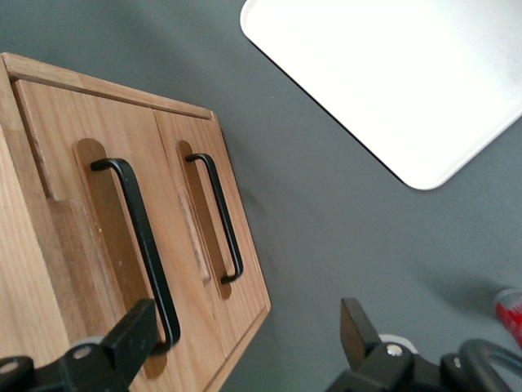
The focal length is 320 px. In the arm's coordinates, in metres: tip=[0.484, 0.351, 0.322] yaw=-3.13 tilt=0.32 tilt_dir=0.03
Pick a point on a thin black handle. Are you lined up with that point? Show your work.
Thin black handle: at (209, 162)
Going straight down, the gripper lands at: (330, 201)
Error right in the image ≈ -0.131 m
Error up in the image ≈ 0.065 m
Image right, in the arm's axes = (cos(yaw), sin(yaw)) = (cos(-3.13), sin(-3.13)) = (-1.000, -0.012)
Image up, in the arm's axes = (-sin(yaw), cos(yaw)) = (0.012, -1.000)
Move = error right · image right + error up · image up = -0.131 · (-1.000, -0.012) + 0.065 · (0.012, -1.000) = (0.132, -0.063) m
New position = tip + move = (0.484, 0.351) + (0.132, -0.063) = (0.616, 0.288) m
Length of the move = √(0.132² + (-0.063)²) = 0.146 m
Lined up (within 0.02 m)? 0.146 ≥ 0.02, so no
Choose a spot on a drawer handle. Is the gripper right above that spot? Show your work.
Drawer handle: at (118, 165)
Going straight down, the gripper lands at: (330, 201)
Error right in the image ≈ -0.132 m
Error up in the image ≈ 0.068 m
Image right, in the arm's axes = (cos(yaw), sin(yaw)) = (cos(-3.13), sin(-3.13)) = (-1.000, -0.012)
Image up, in the arm's axes = (-sin(yaw), cos(yaw)) = (0.012, -1.000)
Move = error right · image right + error up · image up = -0.132 · (-1.000, -0.012) + 0.068 · (0.012, -1.000) = (0.133, -0.066) m
New position = tip + move = (0.484, 0.351) + (0.133, -0.066) = (0.617, 0.285) m
Length of the move = √(0.133² + (-0.066)²) = 0.148 m
Lined up (within 0.02 m)? 0.148 ≥ 0.02, so no
